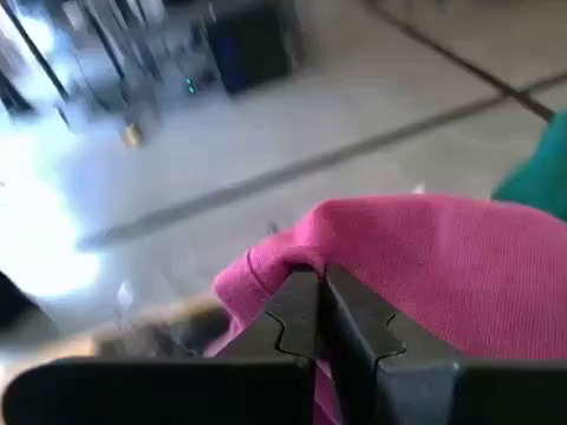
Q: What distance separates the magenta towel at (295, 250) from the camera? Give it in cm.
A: 10 cm.
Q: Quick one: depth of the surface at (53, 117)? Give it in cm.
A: 331 cm.
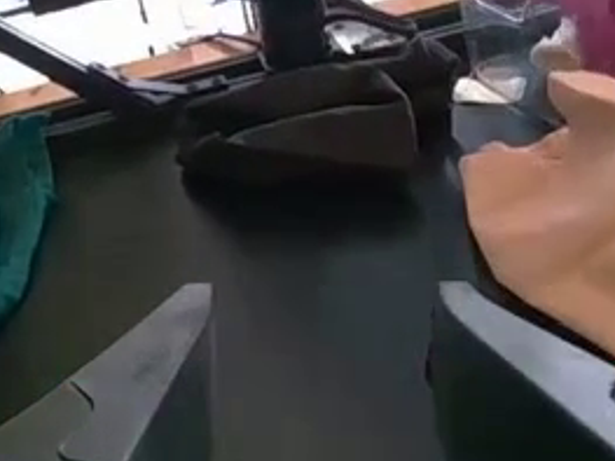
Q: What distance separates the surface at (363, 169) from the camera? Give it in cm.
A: 45 cm.
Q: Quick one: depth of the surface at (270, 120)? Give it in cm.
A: 48 cm.
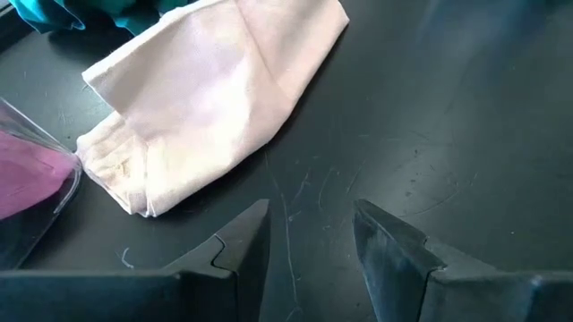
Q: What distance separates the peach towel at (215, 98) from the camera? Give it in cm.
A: 20 cm.
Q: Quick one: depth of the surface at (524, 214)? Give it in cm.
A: 18 cm.
